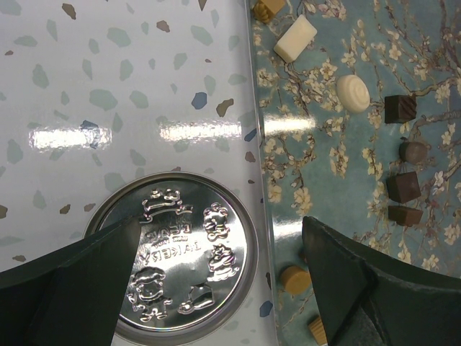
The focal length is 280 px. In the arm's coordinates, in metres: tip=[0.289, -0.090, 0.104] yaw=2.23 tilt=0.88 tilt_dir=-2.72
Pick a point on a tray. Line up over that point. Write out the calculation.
Tray: at (317, 180)
Where the gripper would land: (194, 205)
Offset right in the picture ≈ 0.114 m
Offset up in the picture ≈ 0.020 m
Picture right, in the arm's axes = (cos(yaw), sin(yaw)) = (cos(2.23), sin(2.23)) = (-0.612, 0.790)
Picture up, in the arm's axes = (-sin(yaw), cos(yaw)) = (-0.790, -0.612)
Move = offset right × picture right + offset up × picture up = 0.114 × (-0.612, 0.790) + 0.020 × (-0.790, -0.612) = (-0.086, 0.078) m
New position = tip + move = (0.289, -0.090) + (-0.086, 0.078) = (0.203, -0.012) m
Length of the move = √((-0.086)² + 0.078²) = 0.116 m
Lined up to begin with (within 0.02 m)? 0.116 ≥ 0.02, so no
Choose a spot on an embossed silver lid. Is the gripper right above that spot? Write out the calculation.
Embossed silver lid: at (180, 267)
Where the gripper would land: (194, 205)
Offset right in the picture ≈ -0.012 m
Offset up in the picture ≈ -0.051 m
Picture right, in the arm's axes = (cos(yaw), sin(yaw)) = (cos(2.23), sin(2.23)) = (-0.612, 0.790)
Picture up, in the arm's axes = (-sin(yaw), cos(yaw)) = (-0.790, -0.612)
Move = offset right × picture right + offset up × picture up = -0.012 × (-0.612, 0.790) + (-0.051) × (-0.790, -0.612) = (0.048, 0.022) m
New position = tip + move = (0.289, -0.090) + (0.048, 0.022) = (0.337, -0.068) m
Length of the move = √(0.048² + 0.022²) = 0.053 m
Lined up (within 0.02 m)? 0.053 ≥ 0.02, so no
